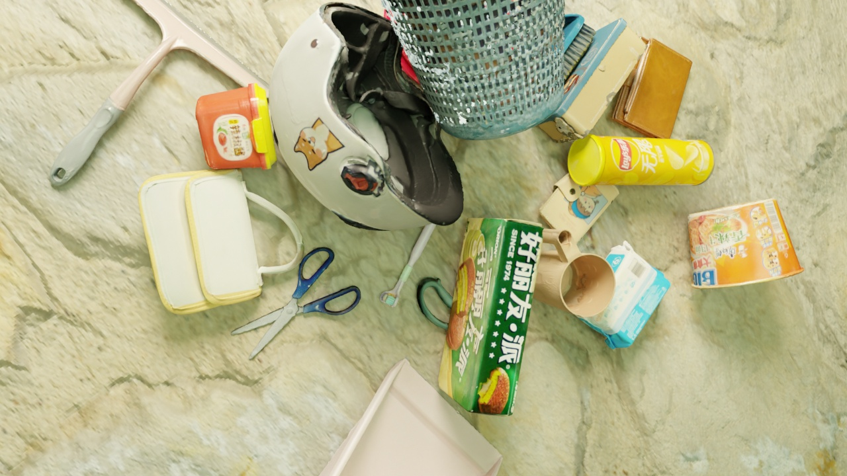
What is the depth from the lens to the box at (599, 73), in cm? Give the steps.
Edges: (625, 21), (553, 140)
Real size parallel to the image plane ≈ 19.2 cm
Size in the image = √((625 − 553)² + (140 − 21)²) = 139 px
Focal length ≈ 610 px
Distance = focal length × real size / size in the image = 610 × 19.2 / 139 = 84.3 cm
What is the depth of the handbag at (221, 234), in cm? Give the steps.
Edges: (145, 240), (302, 240)
Real size parallel to the image plane ≈ 18.7 cm
Size in the image = 302 − 145 = 157 px
Distance = focal length × real size / size in the image = 610 × 18.7 / 157 = 72.7 cm
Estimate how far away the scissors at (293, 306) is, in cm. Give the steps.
Edges: (249, 359), (356, 286)
Real size parallel to the image plane ≈ 16.5 cm
Size in the image = √((356 − 249)² + (359 − 286)²) = 130 px
Distance = focal length × real size / size in the image = 610 × 16.5 / 130 = 77.4 cm
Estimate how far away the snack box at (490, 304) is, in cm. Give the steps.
Edges: (507, 218), (471, 412)
Real size parallel to the image plane ≈ 25.3 cm
Size in the image = √((507 − 471)² + (412 − 218)²) = 197 px
Distance = focal length × real size / size in the image = 610 × 25.3 / 197 = 78.3 cm
